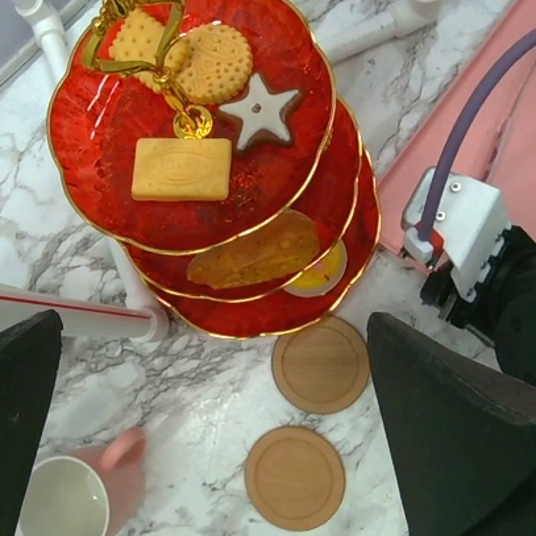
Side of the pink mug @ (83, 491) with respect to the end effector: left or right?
left
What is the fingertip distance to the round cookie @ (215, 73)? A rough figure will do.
roughly 19 centimeters
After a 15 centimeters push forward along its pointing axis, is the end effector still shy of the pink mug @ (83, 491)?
no
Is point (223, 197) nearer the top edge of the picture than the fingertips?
yes
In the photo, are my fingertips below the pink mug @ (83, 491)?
no
